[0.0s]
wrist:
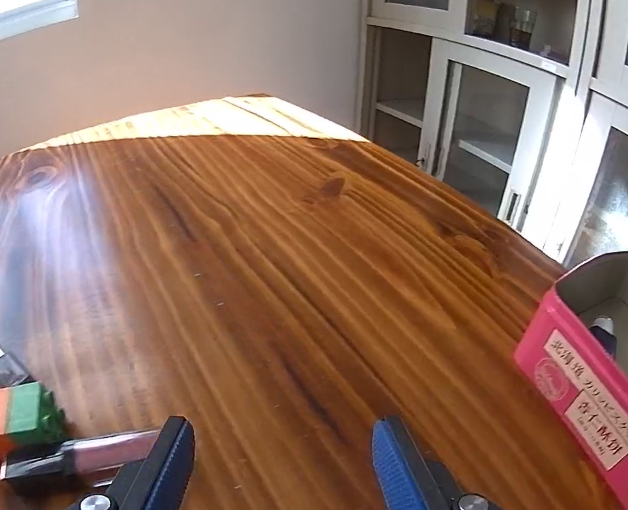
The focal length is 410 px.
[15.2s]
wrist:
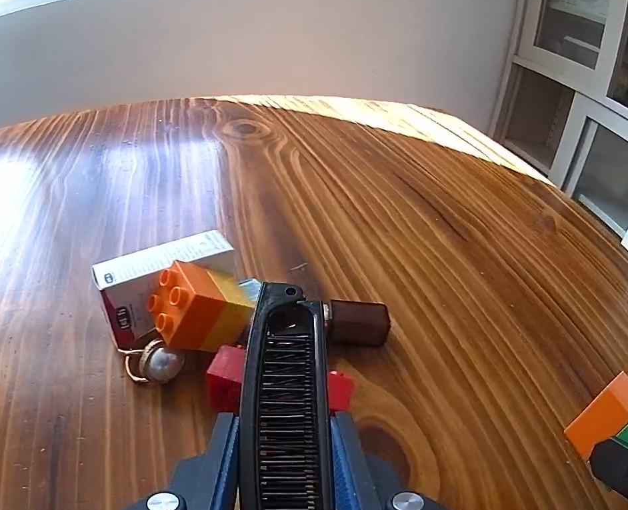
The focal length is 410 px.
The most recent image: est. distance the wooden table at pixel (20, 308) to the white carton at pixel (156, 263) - 12 cm
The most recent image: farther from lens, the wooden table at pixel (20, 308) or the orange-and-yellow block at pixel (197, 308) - the wooden table
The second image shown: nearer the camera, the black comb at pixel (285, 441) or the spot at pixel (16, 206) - the black comb at pixel (285, 441)
